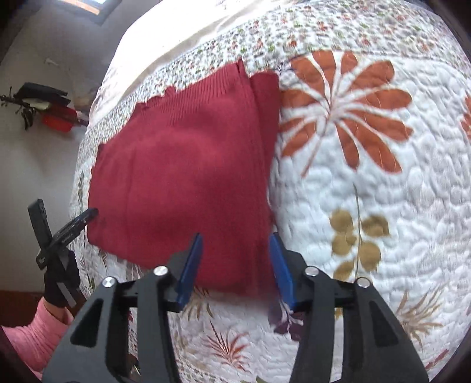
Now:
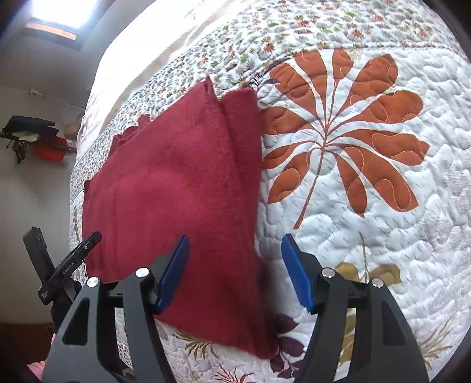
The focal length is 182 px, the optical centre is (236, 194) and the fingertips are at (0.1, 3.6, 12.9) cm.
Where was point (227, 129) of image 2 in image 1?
[254, 99]
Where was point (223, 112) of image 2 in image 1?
[251, 88]
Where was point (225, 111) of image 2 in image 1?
[253, 88]
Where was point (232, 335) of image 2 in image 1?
[235, 281]
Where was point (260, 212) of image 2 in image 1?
[273, 167]
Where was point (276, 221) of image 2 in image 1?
[286, 171]
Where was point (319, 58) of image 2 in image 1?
[331, 57]
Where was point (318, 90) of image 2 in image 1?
[328, 79]
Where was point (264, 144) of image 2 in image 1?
[281, 115]
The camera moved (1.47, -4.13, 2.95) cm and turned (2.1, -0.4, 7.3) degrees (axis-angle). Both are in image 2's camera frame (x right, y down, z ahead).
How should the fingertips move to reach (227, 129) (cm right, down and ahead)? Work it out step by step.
Match in image 1: (254, 99)
Lens distortion: too large to triangulate
Depth by eye ≈ 14.5 cm
Right of the camera ≈ -0.8 cm
Down from the camera ≈ -5.5 cm
Offset = (right, down, depth) − fingertips = (-0.8, -5.5, 14.5) − (0.1, 3.6, 12.9) = (-0.9, -9.1, 1.6) cm
Would closing now pinch that exact spot? no
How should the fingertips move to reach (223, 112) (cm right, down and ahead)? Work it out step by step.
Match in image 1: (251, 88)
Lens distortion: too large to triangulate
Depth by eye ≈ 14.9 cm
Right of the camera ≈ -1.2 cm
Down from the camera ≈ -7.2 cm
Offset = (right, down, depth) − fingertips = (-1.2, -7.2, 14.9) − (0.1, 3.6, 12.9) = (-1.3, -10.8, 2.0) cm
Would closing now pinch that exact spot? no
